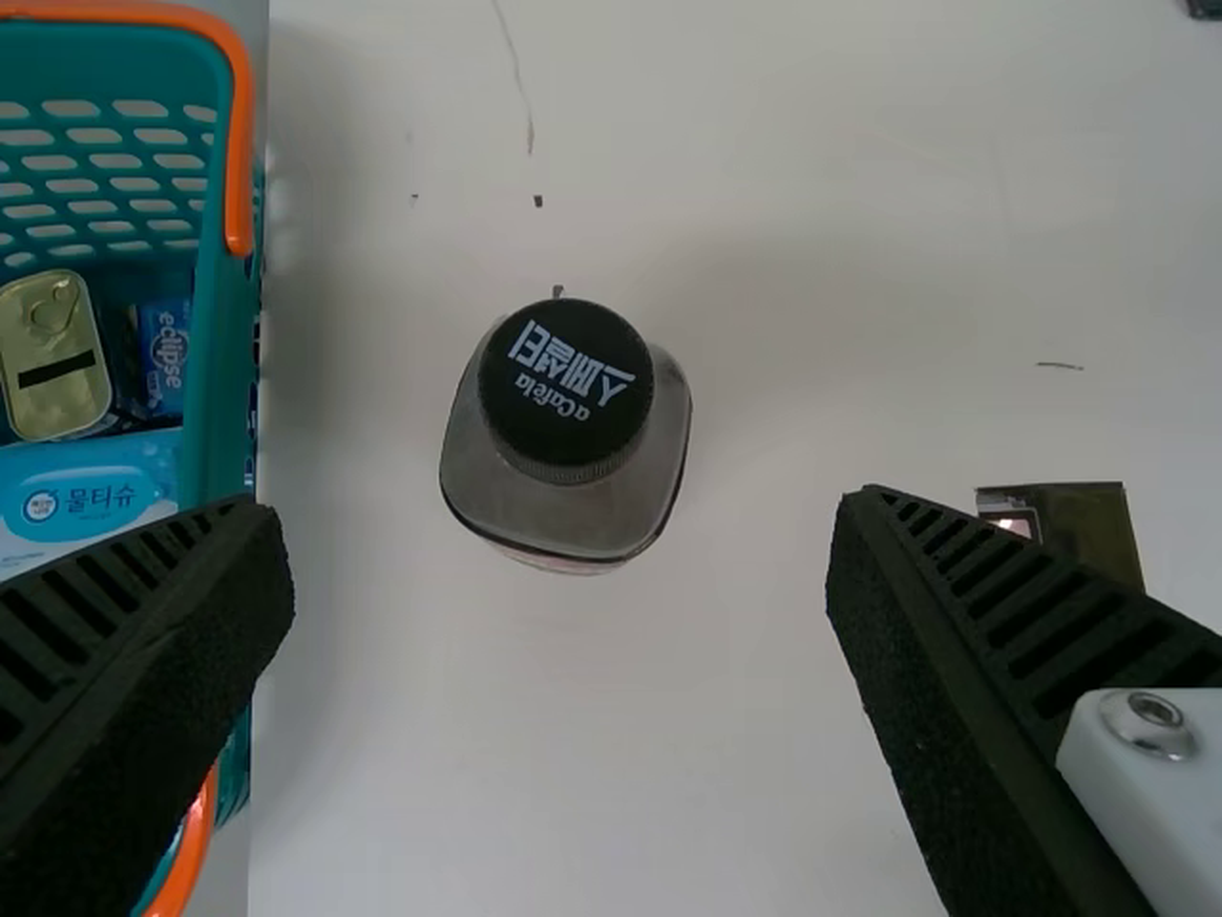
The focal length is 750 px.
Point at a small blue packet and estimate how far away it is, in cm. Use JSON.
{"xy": [163, 319], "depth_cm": 45.6}
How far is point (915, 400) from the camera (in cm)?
34.2
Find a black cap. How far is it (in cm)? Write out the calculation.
Location: (566, 367)
Edges: (567, 298), (567, 482)
Size in the image = 482 - 298 = 184 px
Actual size ~ 3.9 cm
Distance from the camera = focal length * actual size / size in the image = 750 * 3.9 / 184 = 15.9 cm
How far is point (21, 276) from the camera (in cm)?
45.7
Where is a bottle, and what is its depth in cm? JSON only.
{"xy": [569, 415], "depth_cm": 15.4}
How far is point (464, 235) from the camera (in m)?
0.349
